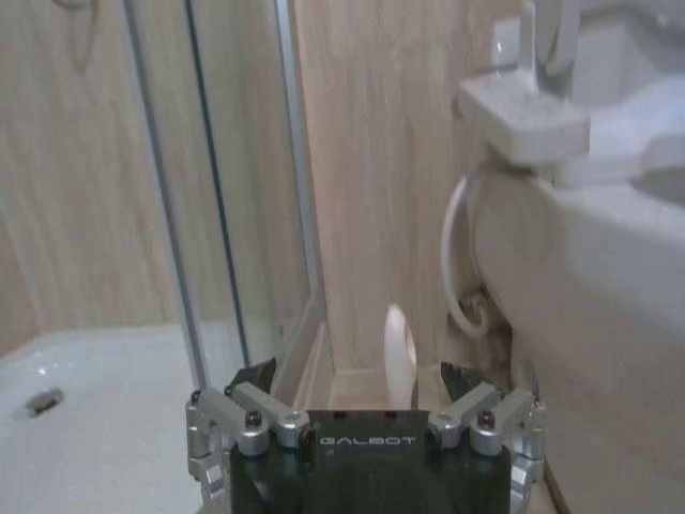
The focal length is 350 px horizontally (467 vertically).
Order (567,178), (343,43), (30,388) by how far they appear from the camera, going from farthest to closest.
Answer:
(30,388), (343,43), (567,178)

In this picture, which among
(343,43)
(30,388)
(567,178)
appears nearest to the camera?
(567,178)

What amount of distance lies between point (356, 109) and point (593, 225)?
20.45 inches

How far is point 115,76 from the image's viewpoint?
2.705 ft

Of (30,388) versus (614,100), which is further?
(30,388)

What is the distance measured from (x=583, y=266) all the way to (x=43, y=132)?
3.833 feet

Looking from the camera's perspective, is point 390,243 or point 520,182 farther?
point 390,243

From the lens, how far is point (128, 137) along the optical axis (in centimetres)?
85.2

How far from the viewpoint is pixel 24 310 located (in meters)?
0.96

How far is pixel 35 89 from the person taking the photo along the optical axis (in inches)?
33.86

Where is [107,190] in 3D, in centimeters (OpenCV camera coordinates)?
(-60.4, -13.9, 88.5)

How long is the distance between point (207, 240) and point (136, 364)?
1.929 feet

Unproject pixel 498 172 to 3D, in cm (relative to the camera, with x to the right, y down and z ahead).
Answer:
(23.3, -10.1, 51.8)

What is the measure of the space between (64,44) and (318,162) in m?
0.65

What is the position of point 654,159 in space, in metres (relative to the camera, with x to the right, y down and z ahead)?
(0.334, -0.083, 0.365)

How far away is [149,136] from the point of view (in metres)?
0.37

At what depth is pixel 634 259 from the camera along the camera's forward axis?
0.30 m

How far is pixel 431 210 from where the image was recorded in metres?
0.77

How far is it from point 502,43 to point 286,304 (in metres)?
0.56

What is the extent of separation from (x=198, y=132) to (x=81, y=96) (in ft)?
2.10

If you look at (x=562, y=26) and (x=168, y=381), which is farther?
(x=168, y=381)

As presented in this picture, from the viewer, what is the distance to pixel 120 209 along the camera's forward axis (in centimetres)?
88.9

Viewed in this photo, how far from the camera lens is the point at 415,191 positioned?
2.539 feet
